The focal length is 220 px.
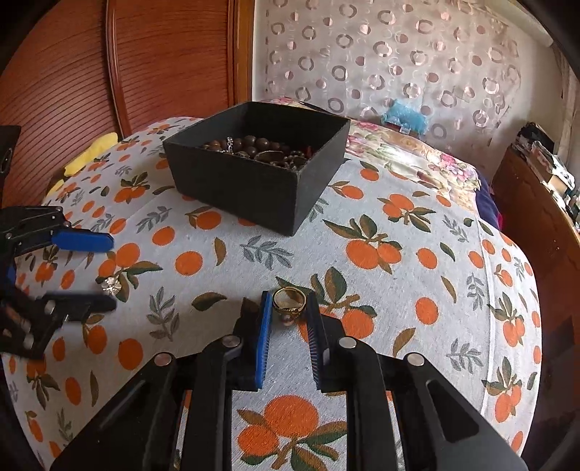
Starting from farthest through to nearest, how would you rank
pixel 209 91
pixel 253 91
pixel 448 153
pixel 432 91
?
pixel 253 91, pixel 448 153, pixel 432 91, pixel 209 91

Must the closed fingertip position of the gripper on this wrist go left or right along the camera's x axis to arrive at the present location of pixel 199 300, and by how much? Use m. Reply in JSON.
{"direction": "left", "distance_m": 0.057}

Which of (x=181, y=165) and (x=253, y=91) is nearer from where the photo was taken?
(x=181, y=165)

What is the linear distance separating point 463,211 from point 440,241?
7.9cm

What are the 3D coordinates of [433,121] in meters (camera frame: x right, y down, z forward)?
(1.208, -1.023, 1.364)

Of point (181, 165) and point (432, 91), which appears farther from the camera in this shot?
point (432, 91)

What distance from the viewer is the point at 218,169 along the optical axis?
14.6 cm

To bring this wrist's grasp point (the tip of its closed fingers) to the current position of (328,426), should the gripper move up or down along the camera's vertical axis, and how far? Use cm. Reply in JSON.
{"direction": "down", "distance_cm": 5.8}

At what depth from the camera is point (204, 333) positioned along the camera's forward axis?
4.56 inches

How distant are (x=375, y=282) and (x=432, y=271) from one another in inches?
2.14

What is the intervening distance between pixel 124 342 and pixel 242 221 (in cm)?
12.7

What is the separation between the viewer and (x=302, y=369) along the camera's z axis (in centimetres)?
10.7

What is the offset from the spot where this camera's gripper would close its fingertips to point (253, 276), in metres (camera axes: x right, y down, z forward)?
(-0.024, -0.016, 0.013)

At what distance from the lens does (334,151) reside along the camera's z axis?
0.584ft

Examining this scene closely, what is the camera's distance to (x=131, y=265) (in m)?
0.141

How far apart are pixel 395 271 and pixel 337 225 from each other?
0.192 feet

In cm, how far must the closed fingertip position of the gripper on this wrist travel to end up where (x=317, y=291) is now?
2.0

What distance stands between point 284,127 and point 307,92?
1970 mm

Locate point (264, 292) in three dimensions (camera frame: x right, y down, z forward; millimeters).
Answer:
(-13, 26, 116)

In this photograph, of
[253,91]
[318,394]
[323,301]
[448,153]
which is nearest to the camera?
[318,394]

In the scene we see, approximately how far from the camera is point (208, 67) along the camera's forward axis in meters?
0.832

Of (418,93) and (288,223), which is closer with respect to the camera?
(288,223)

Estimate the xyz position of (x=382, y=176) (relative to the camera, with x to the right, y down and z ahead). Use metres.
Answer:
(0.105, -0.075, 0.225)

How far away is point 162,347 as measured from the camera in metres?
0.107

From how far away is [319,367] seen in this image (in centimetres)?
7.2

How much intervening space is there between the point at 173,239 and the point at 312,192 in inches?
4.50

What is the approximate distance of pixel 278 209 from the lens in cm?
14.8
